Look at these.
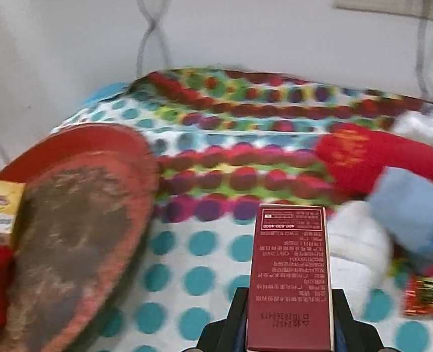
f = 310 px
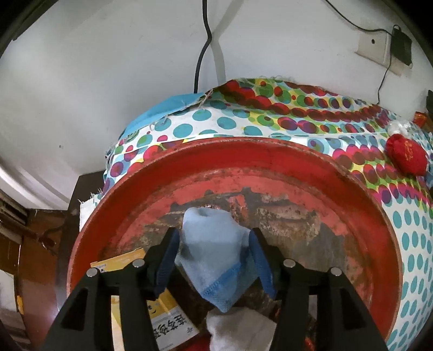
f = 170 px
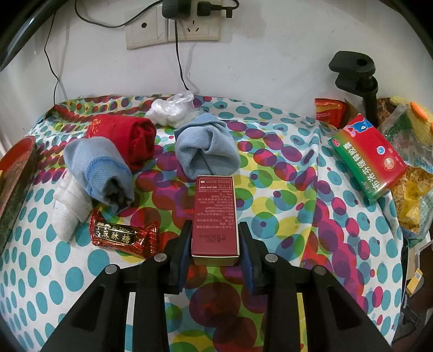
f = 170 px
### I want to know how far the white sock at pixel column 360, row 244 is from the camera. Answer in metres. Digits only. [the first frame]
0.167

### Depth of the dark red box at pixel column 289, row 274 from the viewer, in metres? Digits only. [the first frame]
0.101

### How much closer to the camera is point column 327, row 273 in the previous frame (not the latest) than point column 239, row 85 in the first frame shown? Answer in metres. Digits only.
0.341

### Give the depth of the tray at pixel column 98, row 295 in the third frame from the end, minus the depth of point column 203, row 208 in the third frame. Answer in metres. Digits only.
0.069

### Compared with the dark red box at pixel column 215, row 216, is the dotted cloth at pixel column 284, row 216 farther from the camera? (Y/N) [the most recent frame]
Y.

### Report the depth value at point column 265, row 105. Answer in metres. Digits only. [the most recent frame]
0.275

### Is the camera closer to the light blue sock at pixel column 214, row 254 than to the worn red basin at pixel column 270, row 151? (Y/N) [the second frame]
Y.

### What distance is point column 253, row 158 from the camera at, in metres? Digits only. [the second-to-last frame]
0.164

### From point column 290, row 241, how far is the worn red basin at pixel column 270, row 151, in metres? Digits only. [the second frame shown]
0.087

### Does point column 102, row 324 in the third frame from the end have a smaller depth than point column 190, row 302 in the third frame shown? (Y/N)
N.

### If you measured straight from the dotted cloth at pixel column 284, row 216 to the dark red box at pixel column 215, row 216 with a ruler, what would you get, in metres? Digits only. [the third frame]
0.070

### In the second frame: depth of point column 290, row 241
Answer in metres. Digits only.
0.133

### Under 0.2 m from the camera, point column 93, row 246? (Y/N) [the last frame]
Y.

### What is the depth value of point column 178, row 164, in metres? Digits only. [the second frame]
0.167

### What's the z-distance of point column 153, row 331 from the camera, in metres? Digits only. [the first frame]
0.191

